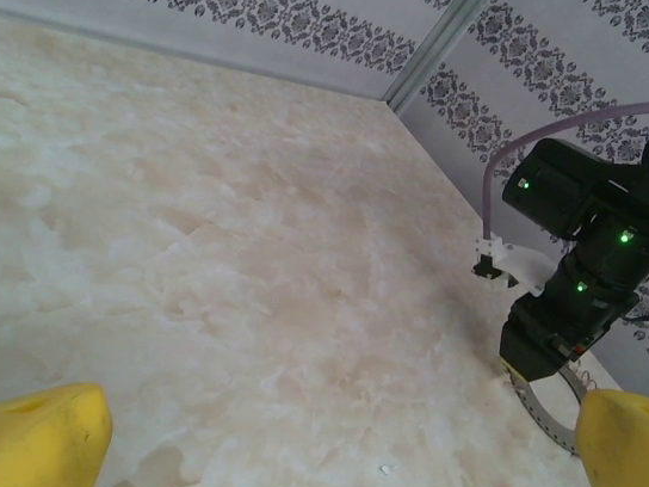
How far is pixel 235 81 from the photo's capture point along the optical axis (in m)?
0.59

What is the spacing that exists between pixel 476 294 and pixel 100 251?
417 millimetres

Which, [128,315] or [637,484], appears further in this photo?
[128,315]

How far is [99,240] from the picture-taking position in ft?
1.09

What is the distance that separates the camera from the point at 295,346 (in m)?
0.36

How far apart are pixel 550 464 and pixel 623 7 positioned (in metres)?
0.61

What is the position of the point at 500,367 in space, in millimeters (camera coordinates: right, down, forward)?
(187, 131, 491)

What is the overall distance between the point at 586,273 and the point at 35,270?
39.8 centimetres

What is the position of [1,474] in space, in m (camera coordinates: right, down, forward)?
(-0.047, 0.033, 0.069)

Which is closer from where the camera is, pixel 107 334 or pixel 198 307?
pixel 107 334

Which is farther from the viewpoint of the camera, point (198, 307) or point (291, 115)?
point (291, 115)

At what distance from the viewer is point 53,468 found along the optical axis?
80 millimetres

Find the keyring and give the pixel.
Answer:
(549, 406)

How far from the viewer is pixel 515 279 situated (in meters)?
0.46

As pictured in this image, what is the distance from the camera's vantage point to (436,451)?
36.8 cm

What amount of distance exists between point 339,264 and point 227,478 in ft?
0.76

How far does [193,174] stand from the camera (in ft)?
1.41

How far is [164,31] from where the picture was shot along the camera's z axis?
560mm
